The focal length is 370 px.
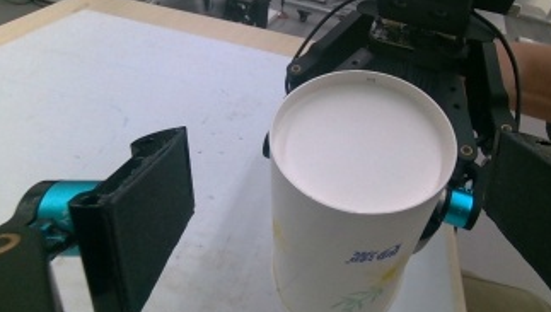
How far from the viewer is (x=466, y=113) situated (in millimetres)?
165

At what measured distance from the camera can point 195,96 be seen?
0.408 metres

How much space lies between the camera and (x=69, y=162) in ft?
1.036

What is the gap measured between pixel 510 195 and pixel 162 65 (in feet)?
1.402

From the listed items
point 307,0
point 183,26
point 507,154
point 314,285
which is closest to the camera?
point 507,154

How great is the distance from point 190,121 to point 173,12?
330 mm

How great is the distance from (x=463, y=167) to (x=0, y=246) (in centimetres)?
15.5

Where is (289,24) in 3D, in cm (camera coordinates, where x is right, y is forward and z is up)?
(8.5, 217.8, 78.5)

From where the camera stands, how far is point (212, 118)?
15.02 inches

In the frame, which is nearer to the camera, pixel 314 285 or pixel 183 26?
pixel 314 285

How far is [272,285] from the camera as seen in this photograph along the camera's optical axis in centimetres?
25.1

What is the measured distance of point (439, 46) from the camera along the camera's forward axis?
0.173 meters

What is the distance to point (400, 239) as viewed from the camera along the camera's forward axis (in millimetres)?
110

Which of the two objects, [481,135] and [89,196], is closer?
[89,196]

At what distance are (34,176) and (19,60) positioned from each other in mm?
196

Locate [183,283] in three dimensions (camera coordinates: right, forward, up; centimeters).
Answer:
(-5.9, 24.6, -8.2)

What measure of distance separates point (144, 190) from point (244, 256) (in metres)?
0.198

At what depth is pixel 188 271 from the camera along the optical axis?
252 millimetres

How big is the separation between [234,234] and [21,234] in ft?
0.715

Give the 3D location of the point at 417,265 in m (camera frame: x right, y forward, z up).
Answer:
(0.106, 0.272, -0.082)

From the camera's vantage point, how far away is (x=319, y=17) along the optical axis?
2334 millimetres

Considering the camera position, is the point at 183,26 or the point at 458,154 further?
the point at 183,26

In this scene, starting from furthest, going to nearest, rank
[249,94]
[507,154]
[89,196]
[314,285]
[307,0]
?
1. [307,0]
2. [249,94]
3. [314,285]
4. [507,154]
5. [89,196]
